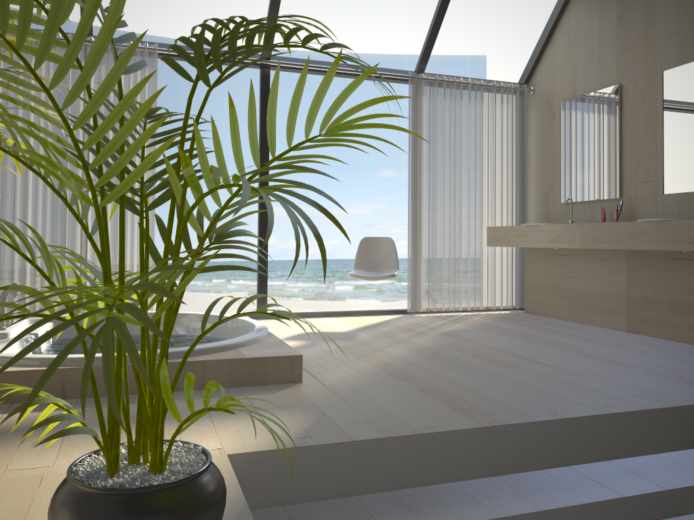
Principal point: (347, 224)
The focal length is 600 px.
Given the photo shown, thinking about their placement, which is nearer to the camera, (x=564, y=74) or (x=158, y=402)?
(x=158, y=402)

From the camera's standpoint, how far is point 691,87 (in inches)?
157

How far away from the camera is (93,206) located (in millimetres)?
974

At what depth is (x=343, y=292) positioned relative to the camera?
1541 centimetres

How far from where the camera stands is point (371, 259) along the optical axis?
4.84 meters

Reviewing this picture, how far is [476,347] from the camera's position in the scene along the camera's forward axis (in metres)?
3.64

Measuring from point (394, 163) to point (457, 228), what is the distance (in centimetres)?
1041

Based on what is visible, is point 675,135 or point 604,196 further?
point 604,196

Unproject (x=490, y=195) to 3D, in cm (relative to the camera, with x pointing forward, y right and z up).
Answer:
(547, 131, 26)

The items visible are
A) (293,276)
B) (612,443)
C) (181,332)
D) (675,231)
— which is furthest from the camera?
(293,276)

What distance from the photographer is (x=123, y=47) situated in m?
4.41

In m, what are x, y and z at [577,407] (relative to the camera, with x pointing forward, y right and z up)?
(2.31, 0.89, -0.71)

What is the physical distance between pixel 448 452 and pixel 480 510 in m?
0.23

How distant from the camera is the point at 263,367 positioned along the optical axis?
8.62 feet

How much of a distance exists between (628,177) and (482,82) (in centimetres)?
158

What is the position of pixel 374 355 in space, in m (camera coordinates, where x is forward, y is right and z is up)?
(3.33, 0.15, -0.73)

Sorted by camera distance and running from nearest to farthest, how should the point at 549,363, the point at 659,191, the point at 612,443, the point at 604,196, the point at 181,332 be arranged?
the point at 612,443 → the point at 549,363 → the point at 181,332 → the point at 659,191 → the point at 604,196

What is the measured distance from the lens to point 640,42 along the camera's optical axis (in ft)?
14.4

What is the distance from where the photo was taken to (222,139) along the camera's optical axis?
1494 centimetres

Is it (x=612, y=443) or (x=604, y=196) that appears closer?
(x=612, y=443)

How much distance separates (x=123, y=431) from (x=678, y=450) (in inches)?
81.6

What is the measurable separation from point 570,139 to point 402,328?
2.18 metres

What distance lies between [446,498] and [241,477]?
0.64 meters
